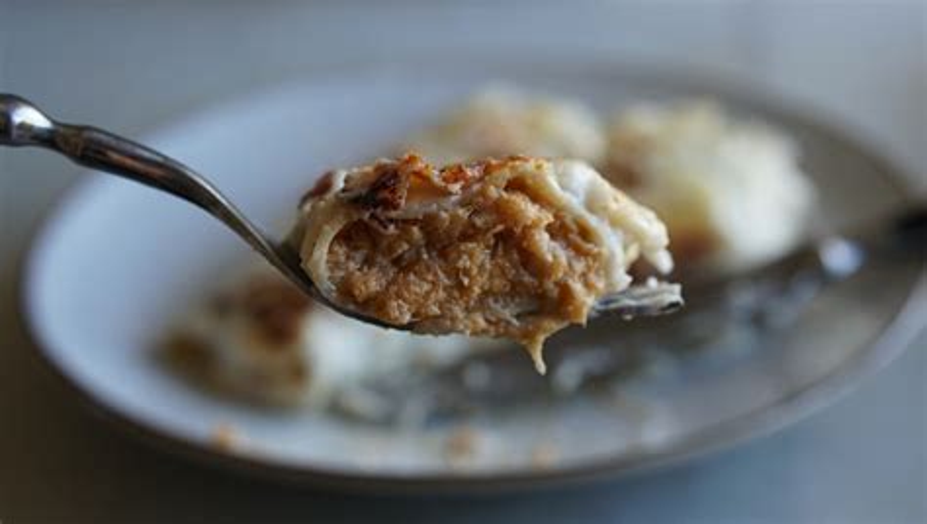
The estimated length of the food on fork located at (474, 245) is 5.8 cm.
